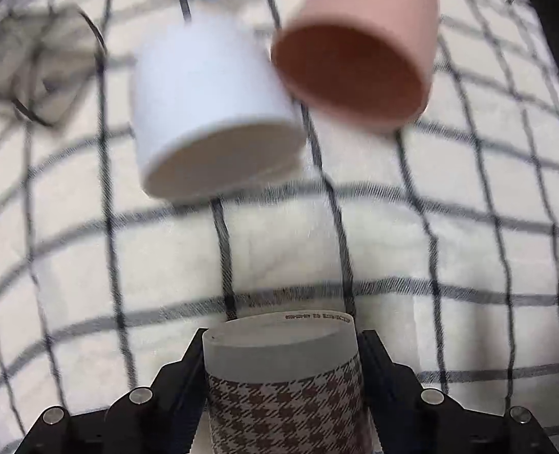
Need the closer of pixel (x=162, y=360) and pixel (x=236, y=413) to the camera. Tell me briefly.
Pixel (x=236, y=413), it seems.
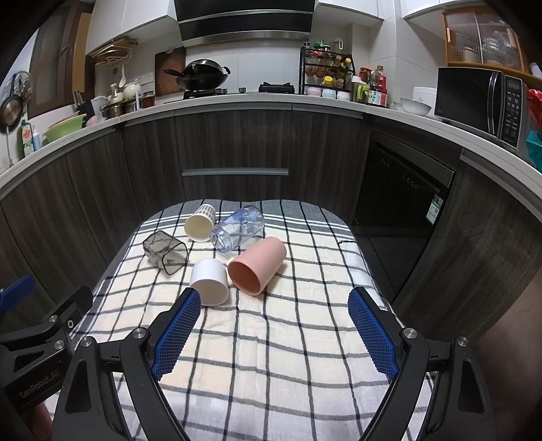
Need the closer of pixel (x=231, y=373) and pixel (x=187, y=137) to the camera. Tell me briefly.
Pixel (x=231, y=373), it seems.
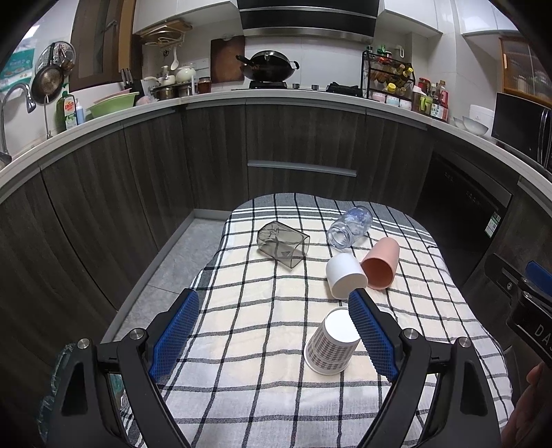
Need the closer of pixel (x=360, y=245) and pixel (x=202, y=131) to the camera. Tell me briefly.
Pixel (x=360, y=245), it seems.
